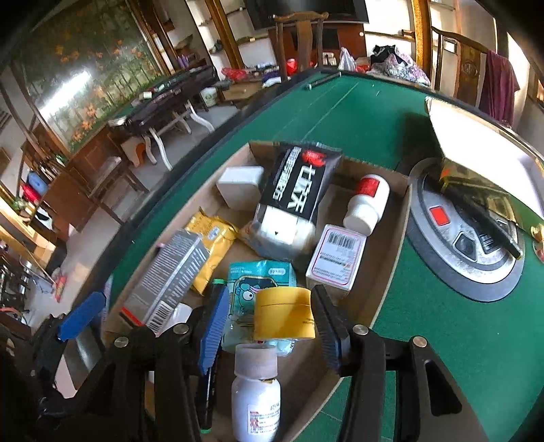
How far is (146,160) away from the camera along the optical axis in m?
2.10

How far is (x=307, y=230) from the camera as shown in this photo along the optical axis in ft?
0.56

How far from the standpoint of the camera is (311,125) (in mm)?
314

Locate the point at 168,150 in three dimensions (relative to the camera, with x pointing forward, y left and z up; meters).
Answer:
(2.067, 1.152, 0.972)

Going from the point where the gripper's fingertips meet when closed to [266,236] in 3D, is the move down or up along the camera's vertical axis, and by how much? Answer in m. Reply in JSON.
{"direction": "up", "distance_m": 0.035}

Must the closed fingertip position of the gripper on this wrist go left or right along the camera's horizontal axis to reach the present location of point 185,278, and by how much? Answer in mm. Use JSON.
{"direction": "left", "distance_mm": 67}

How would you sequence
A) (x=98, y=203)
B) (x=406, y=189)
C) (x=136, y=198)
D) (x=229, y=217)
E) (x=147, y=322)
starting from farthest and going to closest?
(x=136, y=198)
(x=98, y=203)
(x=229, y=217)
(x=406, y=189)
(x=147, y=322)

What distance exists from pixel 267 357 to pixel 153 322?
0.283 feet

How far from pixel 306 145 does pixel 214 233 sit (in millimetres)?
127

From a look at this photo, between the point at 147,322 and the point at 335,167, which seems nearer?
the point at 147,322

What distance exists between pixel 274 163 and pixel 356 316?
152 mm

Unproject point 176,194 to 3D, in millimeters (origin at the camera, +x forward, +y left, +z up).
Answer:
(298, 143, 61)

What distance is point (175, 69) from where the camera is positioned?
85.94 inches

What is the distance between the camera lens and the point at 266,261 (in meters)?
0.17

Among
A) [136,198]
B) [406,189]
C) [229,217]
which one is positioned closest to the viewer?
[406,189]

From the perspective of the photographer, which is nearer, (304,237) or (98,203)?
(304,237)

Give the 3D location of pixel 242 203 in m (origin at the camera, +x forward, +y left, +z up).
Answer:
(0.224, 0.029, 0.033)

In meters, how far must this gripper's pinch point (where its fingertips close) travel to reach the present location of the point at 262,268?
0.04

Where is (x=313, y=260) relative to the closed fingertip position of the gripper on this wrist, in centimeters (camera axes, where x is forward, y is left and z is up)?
(2.0, -3.1, 1.8)

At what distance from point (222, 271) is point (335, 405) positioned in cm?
16.0

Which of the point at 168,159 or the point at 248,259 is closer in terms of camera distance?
the point at 248,259

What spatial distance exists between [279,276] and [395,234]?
10.8cm

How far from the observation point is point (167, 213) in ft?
0.92

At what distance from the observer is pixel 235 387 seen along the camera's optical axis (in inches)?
4.38

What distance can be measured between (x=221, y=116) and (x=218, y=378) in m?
2.61

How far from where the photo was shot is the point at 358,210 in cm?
16.5

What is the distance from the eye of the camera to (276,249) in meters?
0.17
